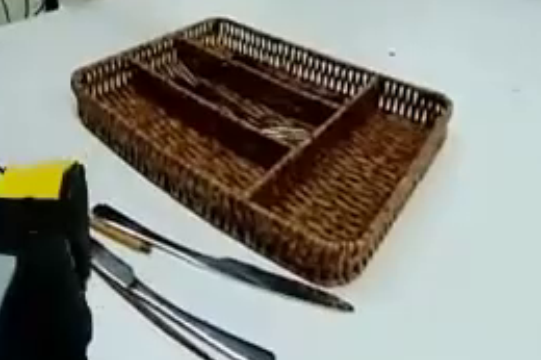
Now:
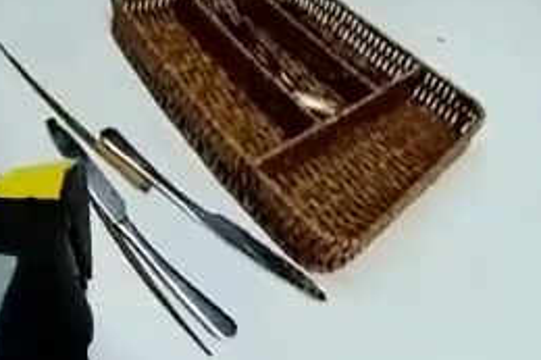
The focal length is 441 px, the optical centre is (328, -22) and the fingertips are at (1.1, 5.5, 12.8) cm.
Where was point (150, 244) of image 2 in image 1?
[166, 299]
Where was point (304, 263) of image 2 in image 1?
[320, 280]
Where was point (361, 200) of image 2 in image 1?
[356, 210]
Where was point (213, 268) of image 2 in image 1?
[236, 308]
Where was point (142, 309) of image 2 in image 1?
out of view
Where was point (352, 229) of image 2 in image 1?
[355, 236]
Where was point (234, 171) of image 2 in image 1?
[227, 212]
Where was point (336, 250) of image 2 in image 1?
[345, 257]
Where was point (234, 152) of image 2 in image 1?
[221, 192]
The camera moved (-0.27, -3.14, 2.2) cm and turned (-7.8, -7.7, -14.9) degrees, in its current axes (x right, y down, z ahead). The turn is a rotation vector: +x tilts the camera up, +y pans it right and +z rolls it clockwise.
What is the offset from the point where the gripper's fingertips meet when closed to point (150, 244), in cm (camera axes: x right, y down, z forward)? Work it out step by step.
In image 1: (166, 299)
Lens distortion: too large to triangulate
Depth by eye ≈ 26.1 cm
Right of the camera ≈ -13.0 cm
Down from the camera ≈ 19.6 cm
From the fingertips = (right, down, depth) − fingertips = (-13.0, 19.6, 26.1) − (1.1, 5.5, 12.8) = (-14.1, 14.1, 13.3) cm
Between the fingers? no
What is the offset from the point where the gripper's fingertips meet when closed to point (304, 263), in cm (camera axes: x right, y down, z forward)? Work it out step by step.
In image 1: (320, 280)
Lens distortion: large, but it mostly cancels out here
Without the rotation = (320, 280) rotated by (7.8, 7.7, 14.9) degrees = (313, 195)
Shift in y = 195 − 263 = -68 px
Pixels from centre = 195 − (-22) = 217 px
Depth = (focal length × move down − pixels from centre × move ahead) / shift = (441 × (-3.14) − 217 × 2.2) / (-68) = (-1384.74 − 477.4) / (-68) = -1862.14 / (-68) = 27.4 cm
Right of the camera ≈ -1.7 cm
Down from the camera ≈ 21.0 cm
From the fingertips = (right, down, depth) − fingertips = (-1.7, 21.0, 27.4) − (1.1, 5.5, 12.8) = (-2.8, 15.5, 14.6) cm
Between the fingers? no
